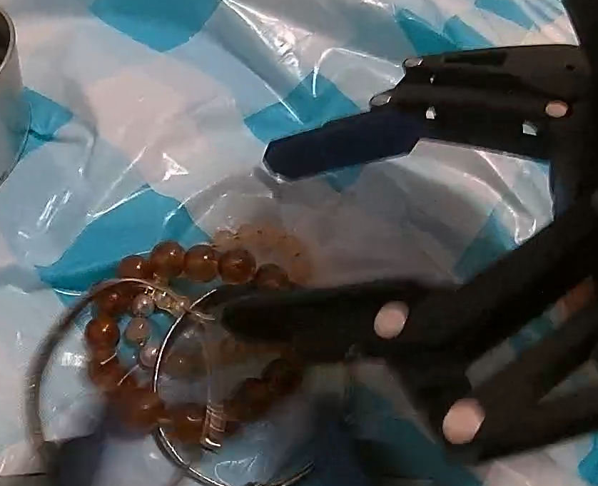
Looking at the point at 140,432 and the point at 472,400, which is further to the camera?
the point at 140,432

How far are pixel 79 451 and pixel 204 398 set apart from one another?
4.1 cm

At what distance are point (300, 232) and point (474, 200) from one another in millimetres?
88

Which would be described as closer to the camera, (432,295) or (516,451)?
(516,451)

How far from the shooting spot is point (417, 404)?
85mm

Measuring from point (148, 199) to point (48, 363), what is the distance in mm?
70

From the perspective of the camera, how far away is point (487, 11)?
1.088 ft

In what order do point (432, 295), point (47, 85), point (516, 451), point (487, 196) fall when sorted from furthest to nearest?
point (487, 196) > point (47, 85) > point (432, 295) > point (516, 451)

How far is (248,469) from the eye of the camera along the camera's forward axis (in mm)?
110

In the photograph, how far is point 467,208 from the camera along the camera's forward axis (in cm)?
18.9

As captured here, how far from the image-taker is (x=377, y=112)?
0.475ft

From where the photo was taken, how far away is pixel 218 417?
112mm

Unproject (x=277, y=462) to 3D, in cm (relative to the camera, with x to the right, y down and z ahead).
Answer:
(-0.4, 6.1, 11.3)

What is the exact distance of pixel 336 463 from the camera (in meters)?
0.114

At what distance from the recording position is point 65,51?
0.178 meters

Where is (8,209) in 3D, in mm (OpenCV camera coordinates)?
(-108, -15, 140)

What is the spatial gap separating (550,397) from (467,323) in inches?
0.94

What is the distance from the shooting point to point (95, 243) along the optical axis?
0.140 meters

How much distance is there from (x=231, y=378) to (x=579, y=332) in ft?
0.308

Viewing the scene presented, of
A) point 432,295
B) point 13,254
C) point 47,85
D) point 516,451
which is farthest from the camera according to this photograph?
point 47,85

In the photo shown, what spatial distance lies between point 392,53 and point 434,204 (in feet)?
0.294

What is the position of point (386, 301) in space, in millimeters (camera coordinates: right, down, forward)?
(20, 13, 98)

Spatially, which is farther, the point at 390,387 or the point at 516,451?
the point at 390,387
